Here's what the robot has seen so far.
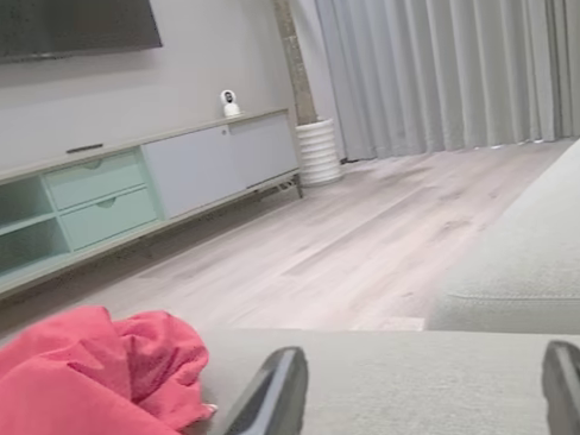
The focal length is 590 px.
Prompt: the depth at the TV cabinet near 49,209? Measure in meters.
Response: 2.32 m

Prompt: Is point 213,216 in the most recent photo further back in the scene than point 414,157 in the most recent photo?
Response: no

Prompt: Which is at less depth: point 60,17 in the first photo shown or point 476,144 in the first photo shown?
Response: point 60,17 in the first photo shown

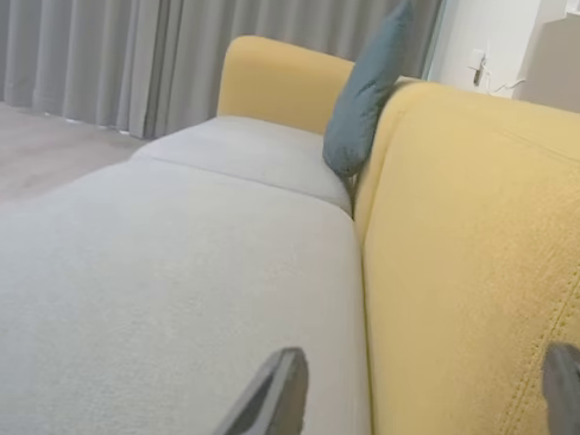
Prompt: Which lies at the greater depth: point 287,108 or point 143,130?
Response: point 143,130

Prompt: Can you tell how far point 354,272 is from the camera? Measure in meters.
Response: 1.02 m

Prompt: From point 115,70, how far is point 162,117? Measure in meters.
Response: 0.32 m

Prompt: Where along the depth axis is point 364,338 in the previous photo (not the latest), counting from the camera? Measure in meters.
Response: 0.50 m

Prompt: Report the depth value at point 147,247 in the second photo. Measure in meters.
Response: 0.85 m

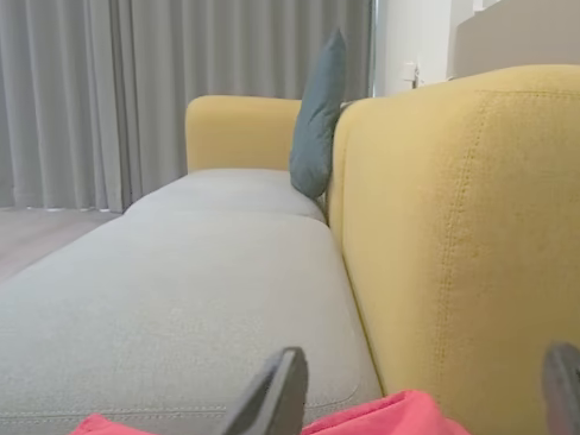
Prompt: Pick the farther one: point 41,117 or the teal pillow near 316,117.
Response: point 41,117

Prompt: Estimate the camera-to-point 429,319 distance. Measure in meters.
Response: 0.54 m

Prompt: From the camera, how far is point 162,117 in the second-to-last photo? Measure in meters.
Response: 3.62 m

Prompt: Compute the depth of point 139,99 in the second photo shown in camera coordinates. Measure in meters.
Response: 3.53 m

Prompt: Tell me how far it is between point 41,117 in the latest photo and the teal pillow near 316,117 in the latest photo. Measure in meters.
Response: 2.42 m

